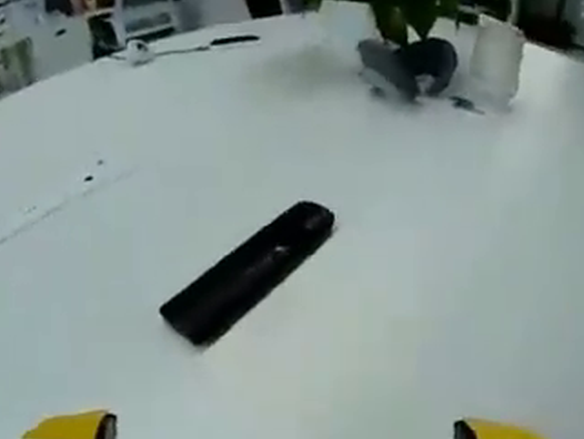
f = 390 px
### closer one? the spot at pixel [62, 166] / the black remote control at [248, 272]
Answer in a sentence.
For the spot at pixel [62, 166] versus the black remote control at [248, 272], closer to the camera is the black remote control at [248, 272].

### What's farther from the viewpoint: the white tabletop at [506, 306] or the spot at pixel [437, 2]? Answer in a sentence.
From the camera's viewpoint, the farther of the white tabletop at [506, 306] and the spot at pixel [437, 2] is the spot at pixel [437, 2].

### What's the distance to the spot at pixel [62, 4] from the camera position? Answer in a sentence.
In this image, the depth of the spot at pixel [62, 4] is roughly 200.5 centimeters.

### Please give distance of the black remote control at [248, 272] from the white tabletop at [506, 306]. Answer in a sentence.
The straight-line distance between the black remote control at [248, 272] and the white tabletop at [506, 306] is 18.8 centimeters.

